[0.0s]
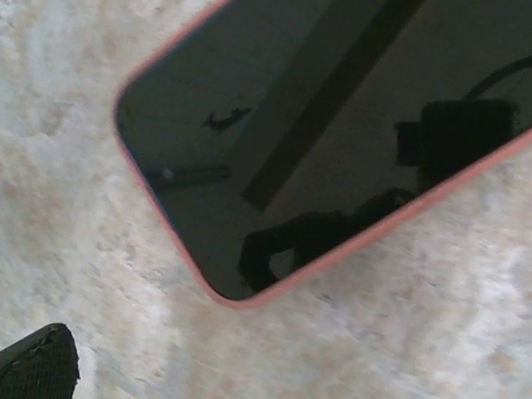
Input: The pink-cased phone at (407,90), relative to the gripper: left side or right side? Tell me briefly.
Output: right
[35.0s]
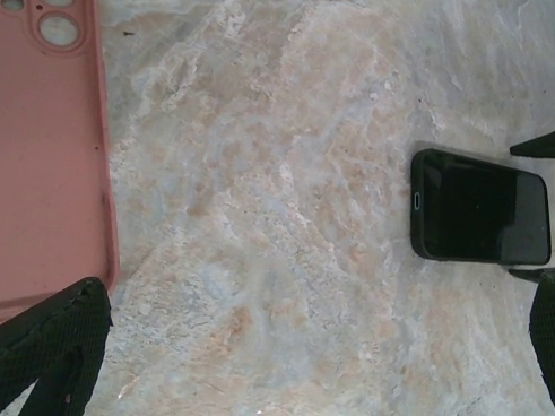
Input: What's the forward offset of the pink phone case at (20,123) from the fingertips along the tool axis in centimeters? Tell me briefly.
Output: Close to 9.0 cm.
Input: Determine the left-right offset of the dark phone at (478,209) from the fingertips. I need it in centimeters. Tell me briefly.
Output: I'd say 11.6 cm right.
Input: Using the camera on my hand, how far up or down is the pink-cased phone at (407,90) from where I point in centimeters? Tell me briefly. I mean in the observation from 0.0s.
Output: Target offset 3.8 cm up.
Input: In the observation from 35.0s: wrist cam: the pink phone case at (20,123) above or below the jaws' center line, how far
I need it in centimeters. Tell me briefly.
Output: Looks like 0.1 cm up.
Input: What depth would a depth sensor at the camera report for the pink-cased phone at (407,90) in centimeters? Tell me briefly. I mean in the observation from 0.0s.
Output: It's roughly 11.8 cm from the lens.
